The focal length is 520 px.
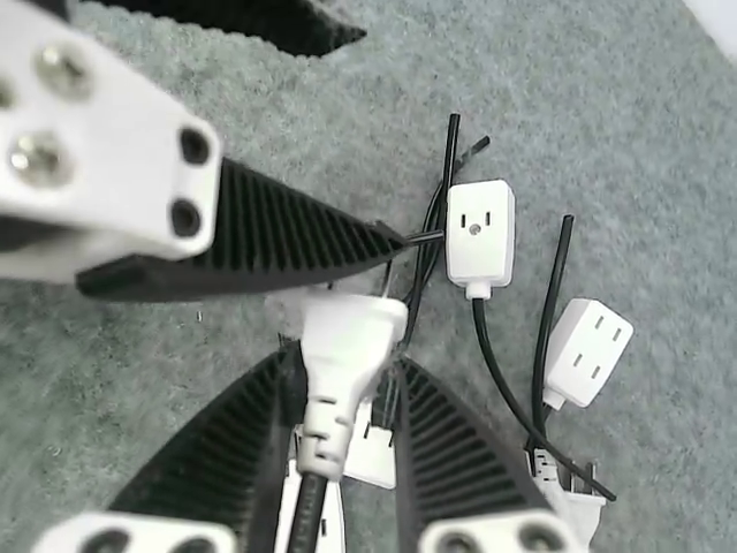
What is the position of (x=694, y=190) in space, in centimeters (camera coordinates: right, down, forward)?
(19.6, -5.4, 32.4)

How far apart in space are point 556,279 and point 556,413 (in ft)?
0.226

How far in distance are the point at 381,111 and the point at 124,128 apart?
8.73 inches

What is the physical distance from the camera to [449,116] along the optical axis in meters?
0.267

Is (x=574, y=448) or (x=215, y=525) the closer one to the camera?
(x=215, y=525)

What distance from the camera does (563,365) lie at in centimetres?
25.4

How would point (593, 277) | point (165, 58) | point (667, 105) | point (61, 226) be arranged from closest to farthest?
point (61, 226)
point (165, 58)
point (593, 277)
point (667, 105)

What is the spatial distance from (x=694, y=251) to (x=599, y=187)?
0.244ft

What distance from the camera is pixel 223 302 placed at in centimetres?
22.8

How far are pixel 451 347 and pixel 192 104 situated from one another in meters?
0.167

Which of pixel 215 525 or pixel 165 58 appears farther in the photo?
pixel 165 58

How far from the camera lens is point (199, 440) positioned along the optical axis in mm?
90

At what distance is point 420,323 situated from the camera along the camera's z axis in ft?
0.827

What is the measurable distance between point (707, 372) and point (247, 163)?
0.281 m

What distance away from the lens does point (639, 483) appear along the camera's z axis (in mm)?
276

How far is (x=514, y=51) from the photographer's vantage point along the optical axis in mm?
301

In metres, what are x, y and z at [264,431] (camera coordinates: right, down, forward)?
(-0.021, 0.028, 0.096)

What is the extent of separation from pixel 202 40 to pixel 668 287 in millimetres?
284

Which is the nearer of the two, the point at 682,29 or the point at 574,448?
the point at 574,448

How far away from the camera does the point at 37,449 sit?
0.653ft

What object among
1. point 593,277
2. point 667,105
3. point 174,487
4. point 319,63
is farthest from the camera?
point 667,105

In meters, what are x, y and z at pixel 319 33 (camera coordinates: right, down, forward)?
(-0.013, -0.053, 0.113)

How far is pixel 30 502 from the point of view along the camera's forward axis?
0.642 ft
